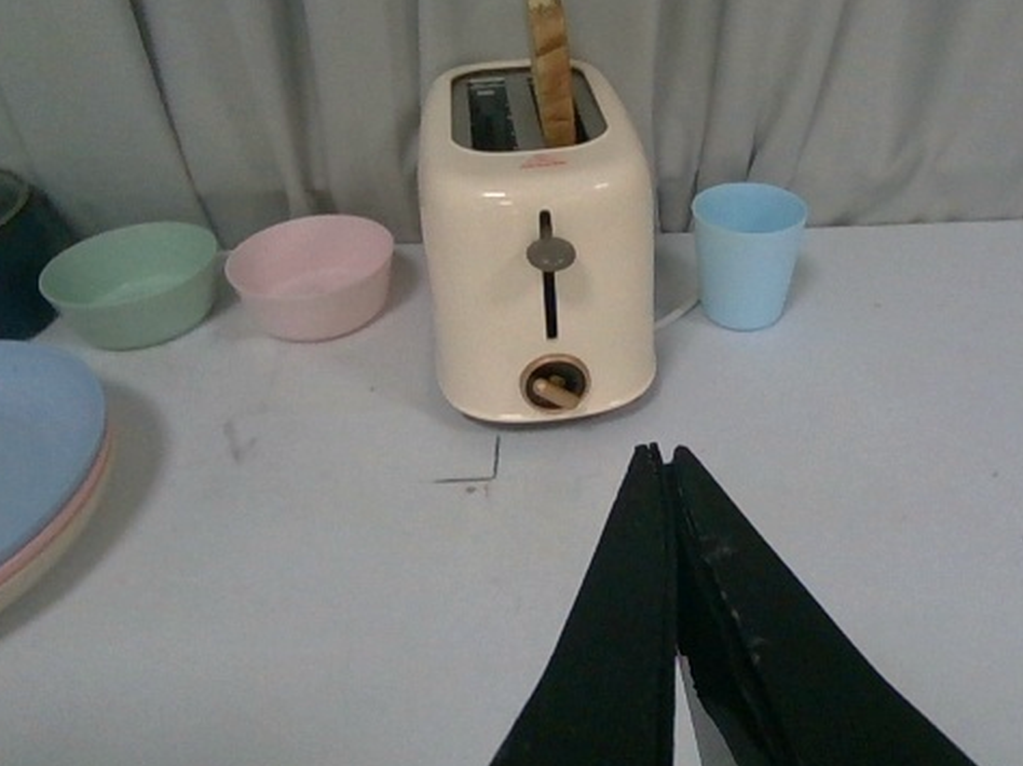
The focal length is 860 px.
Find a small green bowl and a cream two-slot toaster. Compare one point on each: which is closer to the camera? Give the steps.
Small green bowl: pixel (137, 303), depth ≈ 57.1 cm
Cream two-slot toaster: pixel (536, 231), depth ≈ 44.3 cm
Compare the depths: 44.3 < 57.1
Closer: cream two-slot toaster
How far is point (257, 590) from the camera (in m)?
0.418
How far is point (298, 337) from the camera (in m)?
0.591
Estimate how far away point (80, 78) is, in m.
0.599
